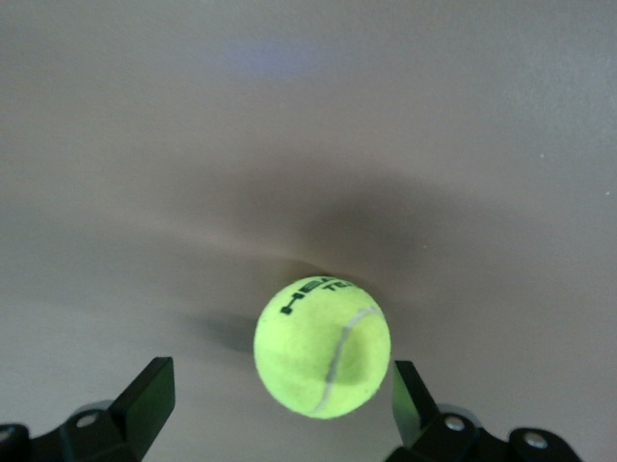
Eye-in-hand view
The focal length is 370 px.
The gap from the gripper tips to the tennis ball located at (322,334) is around 1.0 in.
